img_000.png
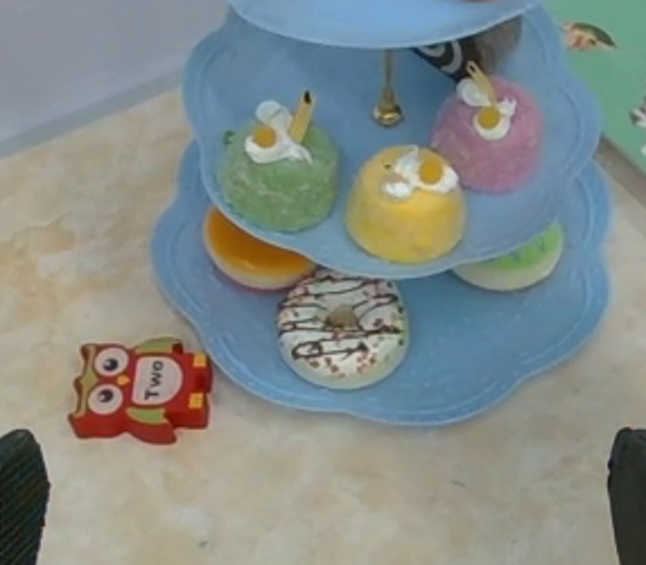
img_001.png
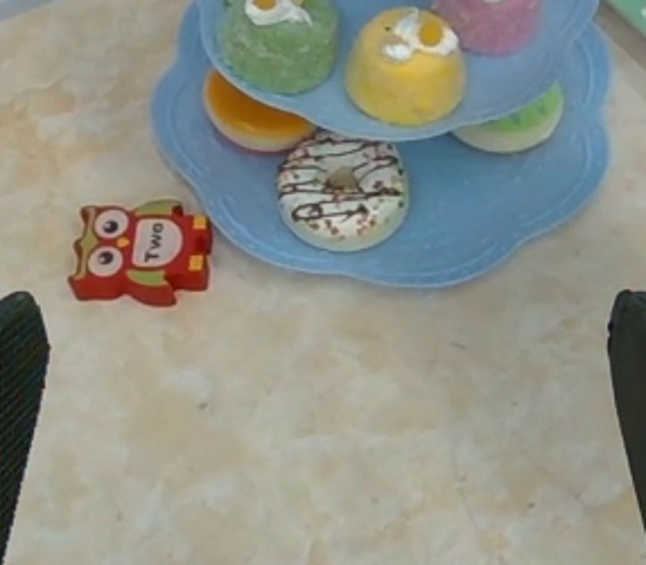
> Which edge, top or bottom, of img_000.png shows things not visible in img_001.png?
Top
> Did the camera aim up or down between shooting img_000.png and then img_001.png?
Down
